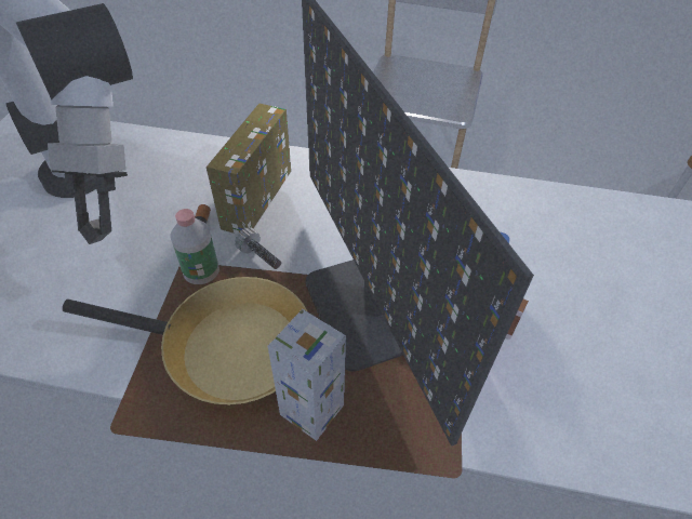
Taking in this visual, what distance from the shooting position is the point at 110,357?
87.0cm

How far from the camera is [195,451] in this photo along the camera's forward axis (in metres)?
1.60

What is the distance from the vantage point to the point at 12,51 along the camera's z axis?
0.84m

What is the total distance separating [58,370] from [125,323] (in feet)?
0.43

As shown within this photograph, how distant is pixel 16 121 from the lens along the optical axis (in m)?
0.98

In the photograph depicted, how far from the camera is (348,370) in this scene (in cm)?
85.8

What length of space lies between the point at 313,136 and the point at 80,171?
39.0 cm

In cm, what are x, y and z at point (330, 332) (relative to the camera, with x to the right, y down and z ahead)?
(-2.0, 9.3, 66.9)

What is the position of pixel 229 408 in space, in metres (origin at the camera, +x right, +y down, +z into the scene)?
(-0.180, 0.230, 0.815)

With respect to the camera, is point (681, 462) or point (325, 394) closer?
point (325, 394)

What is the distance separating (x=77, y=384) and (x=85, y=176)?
47.6 centimetres

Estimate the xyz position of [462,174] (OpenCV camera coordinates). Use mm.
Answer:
(262, -191, 1187)

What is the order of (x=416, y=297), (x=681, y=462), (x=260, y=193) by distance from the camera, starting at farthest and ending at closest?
1. (x=260, y=193)
2. (x=681, y=462)
3. (x=416, y=297)

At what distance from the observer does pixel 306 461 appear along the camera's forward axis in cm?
158.7

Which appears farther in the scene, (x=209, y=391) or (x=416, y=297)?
(x=209, y=391)

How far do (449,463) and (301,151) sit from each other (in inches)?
30.00

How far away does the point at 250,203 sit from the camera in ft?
3.34

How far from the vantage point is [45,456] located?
1582 millimetres

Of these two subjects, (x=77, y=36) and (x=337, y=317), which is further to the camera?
(x=337, y=317)

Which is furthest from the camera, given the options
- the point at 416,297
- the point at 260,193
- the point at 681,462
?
the point at 260,193

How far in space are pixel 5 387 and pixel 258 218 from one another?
4.082 feet

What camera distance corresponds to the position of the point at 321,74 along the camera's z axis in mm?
802

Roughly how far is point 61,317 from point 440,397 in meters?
0.67
